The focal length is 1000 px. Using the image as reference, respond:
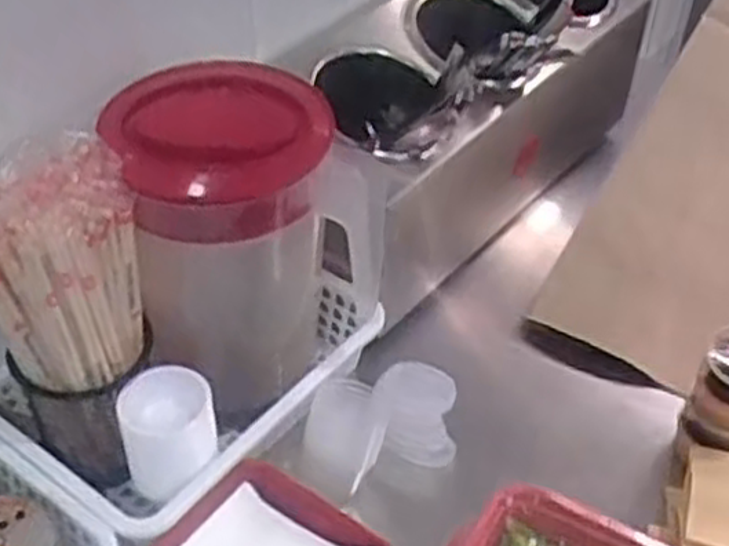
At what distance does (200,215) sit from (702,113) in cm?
45.3

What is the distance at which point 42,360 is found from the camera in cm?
56.9

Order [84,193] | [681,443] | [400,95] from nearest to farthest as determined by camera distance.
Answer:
[84,193]
[681,443]
[400,95]

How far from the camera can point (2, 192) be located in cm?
52.7

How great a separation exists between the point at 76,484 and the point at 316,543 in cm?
14.9

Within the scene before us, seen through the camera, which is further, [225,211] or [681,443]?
[681,443]

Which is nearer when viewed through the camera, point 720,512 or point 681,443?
point 720,512

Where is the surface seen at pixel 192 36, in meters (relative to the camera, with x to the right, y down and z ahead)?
(-0.123, -0.168, 0.706)

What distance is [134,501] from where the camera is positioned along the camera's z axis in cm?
63.6

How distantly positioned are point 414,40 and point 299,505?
1.176 feet

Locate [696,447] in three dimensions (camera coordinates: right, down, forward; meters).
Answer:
(0.215, 0.113, 0.659)

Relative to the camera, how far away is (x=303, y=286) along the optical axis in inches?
27.94

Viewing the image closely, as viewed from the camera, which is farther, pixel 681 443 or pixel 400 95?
pixel 400 95

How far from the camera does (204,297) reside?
2.108 feet

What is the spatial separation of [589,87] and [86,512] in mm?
727

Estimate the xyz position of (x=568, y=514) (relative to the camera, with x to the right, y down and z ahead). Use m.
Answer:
(0.108, 0.129, 0.537)

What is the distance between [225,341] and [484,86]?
27.8 cm

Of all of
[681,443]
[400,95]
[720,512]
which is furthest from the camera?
[400,95]

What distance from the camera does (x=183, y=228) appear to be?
550 millimetres

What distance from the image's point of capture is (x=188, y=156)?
1.822 feet

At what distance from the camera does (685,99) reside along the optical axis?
80.9cm

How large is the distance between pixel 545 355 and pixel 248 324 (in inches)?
9.00

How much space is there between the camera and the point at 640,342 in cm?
74.0
